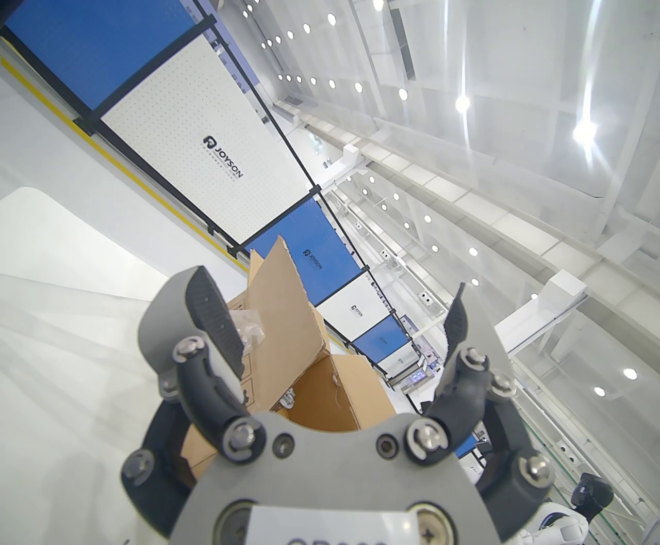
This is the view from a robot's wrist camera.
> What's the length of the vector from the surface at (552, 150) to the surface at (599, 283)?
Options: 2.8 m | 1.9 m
2.8 m
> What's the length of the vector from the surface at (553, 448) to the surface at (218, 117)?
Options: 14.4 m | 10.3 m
10.3 m
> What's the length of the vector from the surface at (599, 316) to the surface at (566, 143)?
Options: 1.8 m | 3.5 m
3.5 m
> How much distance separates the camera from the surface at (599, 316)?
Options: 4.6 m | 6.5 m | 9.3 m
4.6 m
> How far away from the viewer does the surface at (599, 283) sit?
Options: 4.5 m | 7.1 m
4.5 m
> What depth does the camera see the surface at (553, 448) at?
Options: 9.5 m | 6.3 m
6.3 m
